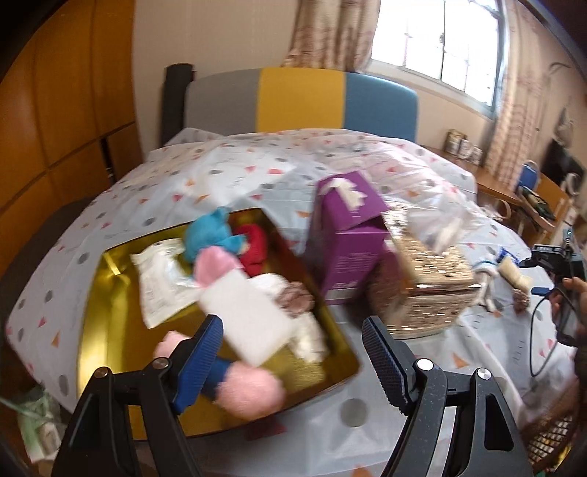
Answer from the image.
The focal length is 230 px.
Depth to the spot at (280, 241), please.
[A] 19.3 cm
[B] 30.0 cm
B
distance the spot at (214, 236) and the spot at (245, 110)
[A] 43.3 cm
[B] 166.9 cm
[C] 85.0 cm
C
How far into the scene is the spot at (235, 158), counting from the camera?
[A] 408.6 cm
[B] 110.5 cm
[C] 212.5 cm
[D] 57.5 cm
D
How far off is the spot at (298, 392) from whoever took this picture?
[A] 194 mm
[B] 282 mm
A
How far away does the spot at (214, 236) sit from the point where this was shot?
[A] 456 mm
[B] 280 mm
B
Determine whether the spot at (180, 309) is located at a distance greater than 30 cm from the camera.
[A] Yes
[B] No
B
